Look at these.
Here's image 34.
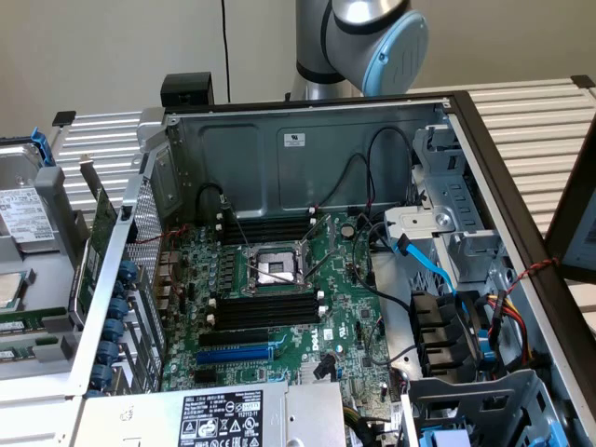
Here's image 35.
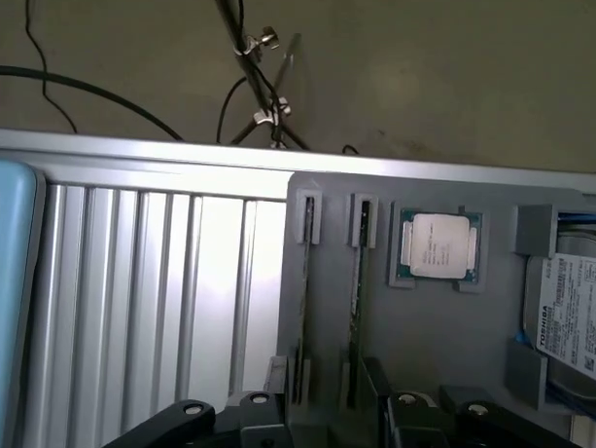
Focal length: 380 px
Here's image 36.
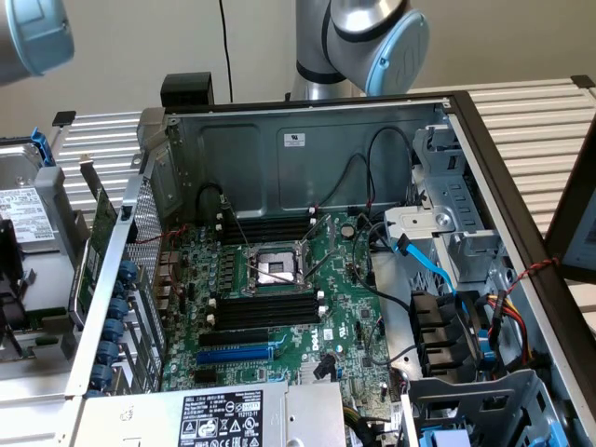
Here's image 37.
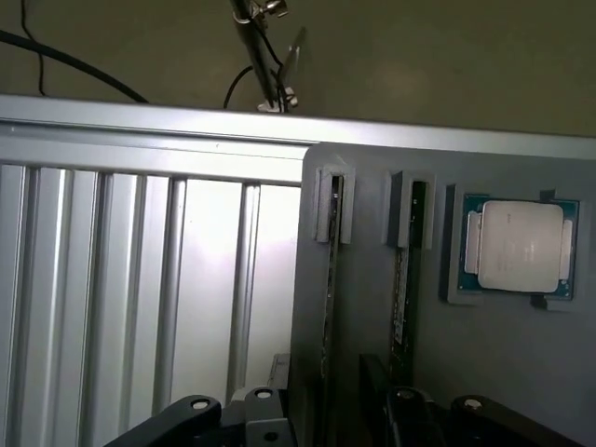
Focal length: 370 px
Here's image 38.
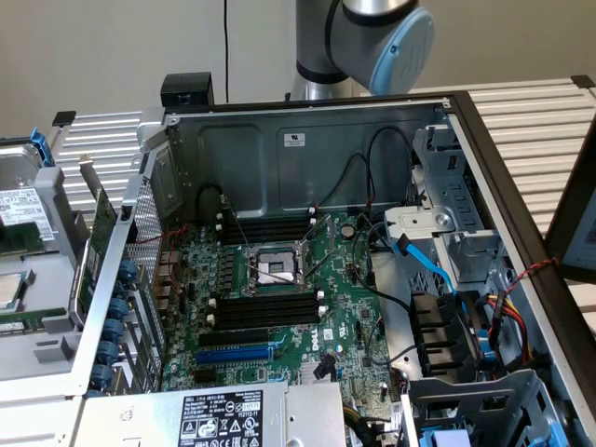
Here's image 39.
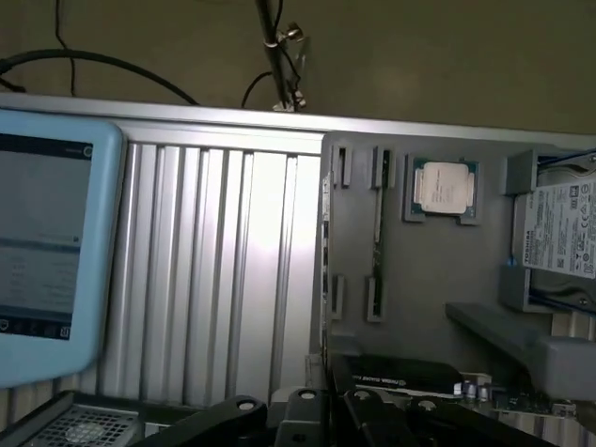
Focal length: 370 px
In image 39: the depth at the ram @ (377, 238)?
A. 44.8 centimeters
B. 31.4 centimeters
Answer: B. 31.4 centimeters
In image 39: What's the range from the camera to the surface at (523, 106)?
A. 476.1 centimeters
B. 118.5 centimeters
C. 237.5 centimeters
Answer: B. 118.5 centimeters
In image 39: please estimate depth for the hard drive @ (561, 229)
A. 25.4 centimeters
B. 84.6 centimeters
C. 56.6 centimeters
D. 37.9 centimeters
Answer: A. 25.4 centimeters
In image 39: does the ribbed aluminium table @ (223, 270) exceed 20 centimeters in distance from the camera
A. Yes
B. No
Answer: A. Yes
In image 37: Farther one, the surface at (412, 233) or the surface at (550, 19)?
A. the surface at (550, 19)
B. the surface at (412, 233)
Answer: A. the surface at (550, 19)
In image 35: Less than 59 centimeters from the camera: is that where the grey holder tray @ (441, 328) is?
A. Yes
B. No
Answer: A. Yes
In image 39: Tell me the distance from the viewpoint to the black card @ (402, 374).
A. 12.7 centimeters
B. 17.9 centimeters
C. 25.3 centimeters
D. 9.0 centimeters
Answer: C. 25.3 centimeters
